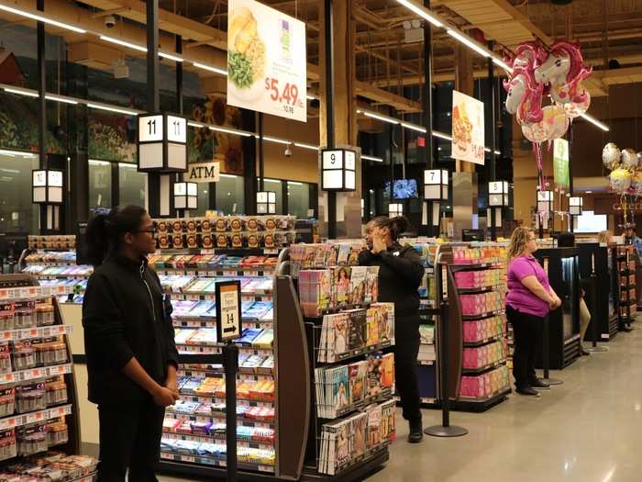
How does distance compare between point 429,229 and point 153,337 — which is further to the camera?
point 429,229

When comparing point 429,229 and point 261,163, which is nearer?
point 429,229

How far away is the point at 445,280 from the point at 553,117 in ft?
16.9

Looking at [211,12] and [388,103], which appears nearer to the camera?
[211,12]

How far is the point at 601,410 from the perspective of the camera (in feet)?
24.4

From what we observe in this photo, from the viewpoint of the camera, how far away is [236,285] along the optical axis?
393 cm

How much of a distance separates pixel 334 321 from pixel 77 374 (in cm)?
200

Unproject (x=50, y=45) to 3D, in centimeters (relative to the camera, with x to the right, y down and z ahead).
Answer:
(-527, -381, 1579)

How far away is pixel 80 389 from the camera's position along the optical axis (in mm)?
5613

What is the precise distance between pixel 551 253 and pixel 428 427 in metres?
3.93

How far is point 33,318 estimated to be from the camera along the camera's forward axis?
148 inches

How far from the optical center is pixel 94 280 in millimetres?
3445

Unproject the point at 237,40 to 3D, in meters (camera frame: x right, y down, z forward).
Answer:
(-0.75, -1.79, 7.23)

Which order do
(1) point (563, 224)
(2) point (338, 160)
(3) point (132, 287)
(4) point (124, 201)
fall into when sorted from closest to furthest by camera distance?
(3) point (132, 287) < (2) point (338, 160) < (4) point (124, 201) < (1) point (563, 224)

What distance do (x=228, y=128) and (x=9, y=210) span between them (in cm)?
552

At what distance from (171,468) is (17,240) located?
950 cm

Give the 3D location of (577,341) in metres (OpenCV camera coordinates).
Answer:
(3.38, 1.33, 10.66)

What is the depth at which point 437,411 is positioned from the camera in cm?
750

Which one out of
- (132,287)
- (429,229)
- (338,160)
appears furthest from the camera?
(429,229)

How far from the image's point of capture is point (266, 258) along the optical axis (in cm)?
551

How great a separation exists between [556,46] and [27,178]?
10.5 metres

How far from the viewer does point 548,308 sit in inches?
317

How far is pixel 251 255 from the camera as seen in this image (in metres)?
5.65
